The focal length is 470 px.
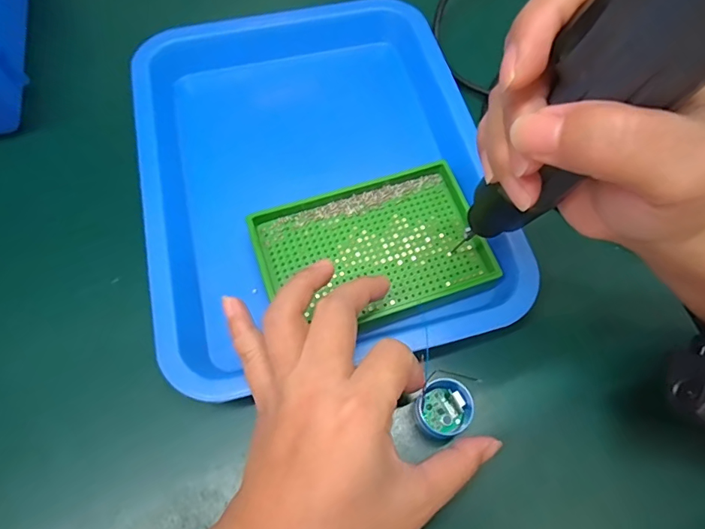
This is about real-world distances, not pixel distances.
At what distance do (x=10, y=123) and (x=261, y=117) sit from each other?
0.579 feet

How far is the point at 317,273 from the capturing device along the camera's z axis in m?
0.24

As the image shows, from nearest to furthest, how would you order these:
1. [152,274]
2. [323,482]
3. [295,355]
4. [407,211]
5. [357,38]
[323,482], [295,355], [152,274], [407,211], [357,38]

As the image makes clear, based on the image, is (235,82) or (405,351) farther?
(235,82)

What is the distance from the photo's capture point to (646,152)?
0.12 metres

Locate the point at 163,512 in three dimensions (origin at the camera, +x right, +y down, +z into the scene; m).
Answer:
(-0.100, 0.132, 0.251)

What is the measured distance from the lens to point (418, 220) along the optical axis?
0.30 m

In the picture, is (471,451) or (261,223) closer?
(471,451)

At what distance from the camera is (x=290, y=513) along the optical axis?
190 millimetres

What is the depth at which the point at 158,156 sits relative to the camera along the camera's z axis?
0.32 meters

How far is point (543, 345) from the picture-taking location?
28.8cm

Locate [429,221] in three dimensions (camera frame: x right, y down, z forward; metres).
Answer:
(0.051, -0.028, 0.302)

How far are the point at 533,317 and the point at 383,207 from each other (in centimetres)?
12.0

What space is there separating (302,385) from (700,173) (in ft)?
0.53

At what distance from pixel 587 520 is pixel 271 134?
0.35 metres

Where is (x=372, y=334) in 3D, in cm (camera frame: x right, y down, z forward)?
(1.2, 4.1, 27.1)

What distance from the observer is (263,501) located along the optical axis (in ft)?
0.65

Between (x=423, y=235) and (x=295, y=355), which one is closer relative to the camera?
(x=295, y=355)

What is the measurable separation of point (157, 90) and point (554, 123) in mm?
300

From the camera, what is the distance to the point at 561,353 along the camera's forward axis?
285 mm

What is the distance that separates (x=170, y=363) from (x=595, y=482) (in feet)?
0.82

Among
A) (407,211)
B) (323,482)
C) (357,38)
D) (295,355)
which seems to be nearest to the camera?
(323,482)

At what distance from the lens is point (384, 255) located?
0.29 metres
